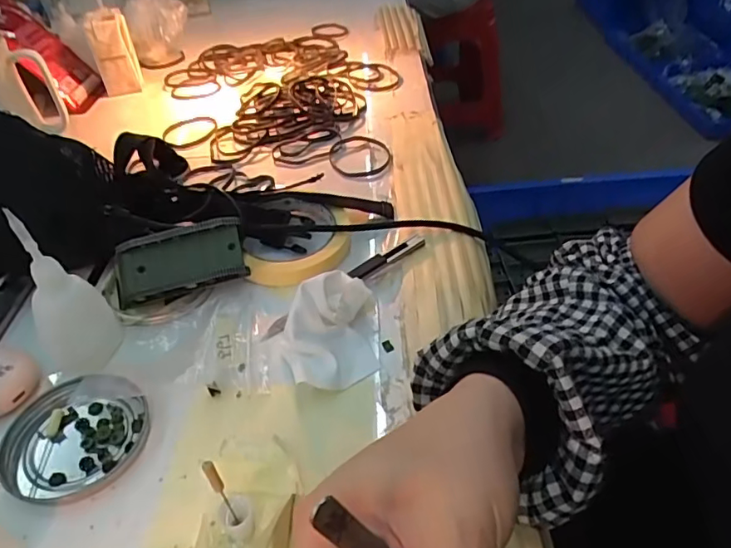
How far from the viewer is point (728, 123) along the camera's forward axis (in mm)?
1977

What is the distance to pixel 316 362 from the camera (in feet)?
1.086

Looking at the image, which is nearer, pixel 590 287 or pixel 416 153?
pixel 590 287

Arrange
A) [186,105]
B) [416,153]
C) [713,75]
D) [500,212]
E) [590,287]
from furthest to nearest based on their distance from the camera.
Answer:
[713,75], [500,212], [186,105], [416,153], [590,287]

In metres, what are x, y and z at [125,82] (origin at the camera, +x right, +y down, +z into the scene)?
(-0.304, -0.243, 0.689)

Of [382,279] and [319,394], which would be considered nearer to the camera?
[319,394]

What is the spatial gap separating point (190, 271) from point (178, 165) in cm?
18.5

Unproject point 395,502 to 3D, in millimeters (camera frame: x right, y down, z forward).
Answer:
(10, 78, 184)

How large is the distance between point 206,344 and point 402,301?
135mm

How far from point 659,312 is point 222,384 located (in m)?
0.269

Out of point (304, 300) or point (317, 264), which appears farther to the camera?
point (317, 264)

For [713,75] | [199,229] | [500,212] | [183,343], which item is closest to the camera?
[183,343]

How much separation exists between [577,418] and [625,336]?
0.262ft

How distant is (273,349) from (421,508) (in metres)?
0.195

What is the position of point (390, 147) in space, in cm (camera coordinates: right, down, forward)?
(2.5, -12.6, 54.0)

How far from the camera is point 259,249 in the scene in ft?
1.418

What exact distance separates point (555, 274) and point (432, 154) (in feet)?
0.757

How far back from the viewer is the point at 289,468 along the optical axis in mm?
256

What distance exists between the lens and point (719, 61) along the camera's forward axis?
2272 mm

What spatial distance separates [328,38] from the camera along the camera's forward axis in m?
0.787

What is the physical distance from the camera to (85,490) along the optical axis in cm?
29.2

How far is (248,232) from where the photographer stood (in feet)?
1.373

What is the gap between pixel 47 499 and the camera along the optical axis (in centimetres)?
28.8
